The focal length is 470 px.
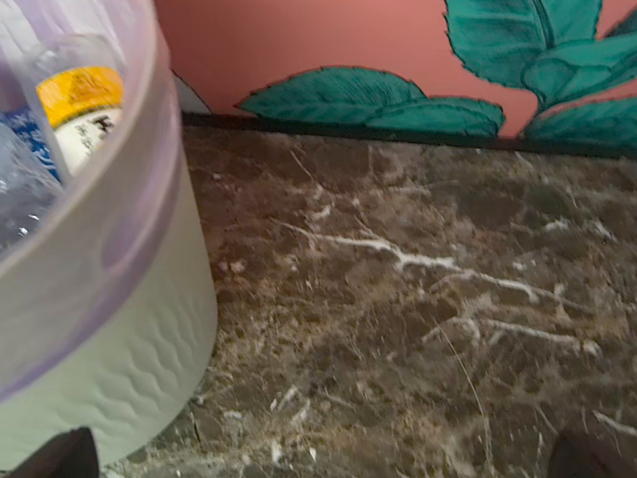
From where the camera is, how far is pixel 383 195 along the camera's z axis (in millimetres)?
525

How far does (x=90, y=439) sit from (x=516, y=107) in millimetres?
573

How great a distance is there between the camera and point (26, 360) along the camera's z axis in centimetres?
17.9

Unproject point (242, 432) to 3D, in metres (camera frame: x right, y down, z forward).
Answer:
(-0.065, 0.152, 0.416)

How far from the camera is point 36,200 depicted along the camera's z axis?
9.53 inches

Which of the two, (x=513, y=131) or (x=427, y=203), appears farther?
(x=513, y=131)

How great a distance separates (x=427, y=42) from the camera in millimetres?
494

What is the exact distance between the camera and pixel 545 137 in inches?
23.27

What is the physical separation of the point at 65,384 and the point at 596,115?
1.955ft

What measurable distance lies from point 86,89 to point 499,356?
1.303 ft

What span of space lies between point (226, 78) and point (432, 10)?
9.87 inches

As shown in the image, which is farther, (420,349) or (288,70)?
(288,70)

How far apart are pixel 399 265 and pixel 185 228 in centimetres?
26.7

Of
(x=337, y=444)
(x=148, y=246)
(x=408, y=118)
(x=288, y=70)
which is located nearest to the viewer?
(x=148, y=246)

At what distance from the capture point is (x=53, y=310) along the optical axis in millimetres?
174

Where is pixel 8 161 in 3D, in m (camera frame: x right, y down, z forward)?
(-0.166, -0.039, 0.250)

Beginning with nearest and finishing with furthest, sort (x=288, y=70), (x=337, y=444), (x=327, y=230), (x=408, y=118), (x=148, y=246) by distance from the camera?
(x=148, y=246) < (x=337, y=444) < (x=327, y=230) < (x=288, y=70) < (x=408, y=118)

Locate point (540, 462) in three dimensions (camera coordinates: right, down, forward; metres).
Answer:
(0.185, 0.171, 0.409)

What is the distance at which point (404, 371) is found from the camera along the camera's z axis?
1.445 feet

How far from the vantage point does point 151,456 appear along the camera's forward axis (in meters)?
0.41

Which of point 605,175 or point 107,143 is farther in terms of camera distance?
point 605,175

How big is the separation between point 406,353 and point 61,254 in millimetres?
344

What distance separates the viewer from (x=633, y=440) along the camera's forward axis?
41.7 cm
